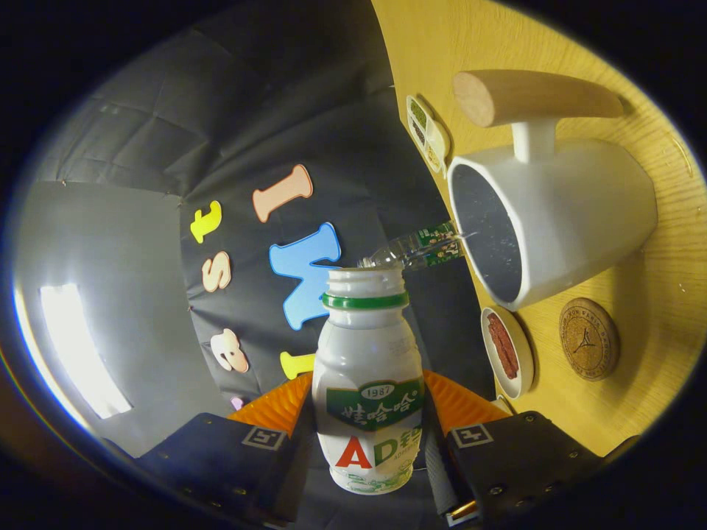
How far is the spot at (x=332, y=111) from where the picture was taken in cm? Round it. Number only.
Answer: 93
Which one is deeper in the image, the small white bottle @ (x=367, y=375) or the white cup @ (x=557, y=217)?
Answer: small white bottle
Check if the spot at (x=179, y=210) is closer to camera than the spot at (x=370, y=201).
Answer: Nope
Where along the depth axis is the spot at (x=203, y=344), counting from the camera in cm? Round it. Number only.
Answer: 108
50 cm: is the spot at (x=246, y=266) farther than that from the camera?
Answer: Yep
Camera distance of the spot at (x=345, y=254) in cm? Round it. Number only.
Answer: 85
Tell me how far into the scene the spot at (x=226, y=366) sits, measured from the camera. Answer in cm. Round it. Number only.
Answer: 99
